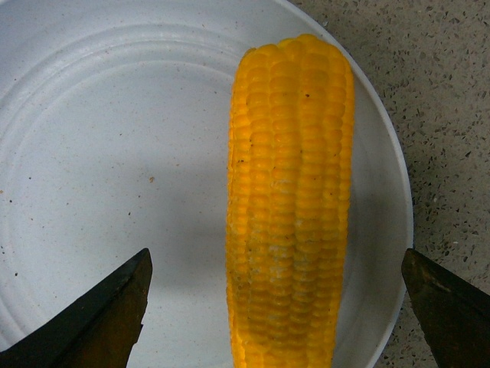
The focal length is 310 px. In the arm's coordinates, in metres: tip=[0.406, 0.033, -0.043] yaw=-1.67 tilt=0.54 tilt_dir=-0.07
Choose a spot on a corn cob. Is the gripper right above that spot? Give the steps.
Corn cob: pixel (290, 199)
Where the gripper would land: (268, 254)
Error right in the image: about 0.006 m
Error up in the image: about 0.019 m
Image right, in the arm's axes = (cos(yaw), sin(yaw)) = (cos(-1.67), sin(-1.67)) = (-0.099, -0.995)
Image up, in the arm's axes = (-sin(yaw), cos(yaw)) = (0.995, -0.099)
Move = error right * image right + error up * image up = 0.006 * (-0.099, -0.995) + 0.019 * (0.995, -0.099) = (0.018, -0.008) m
New position = tip + move = (0.406, 0.033) + (0.018, -0.008) = (0.424, 0.025) m
Length of the move = sqrt(0.018^2 + (-0.008)^2) = 0.01970 m
Lined up (within 0.02 m)? 0.01970 < 0.02, so yes
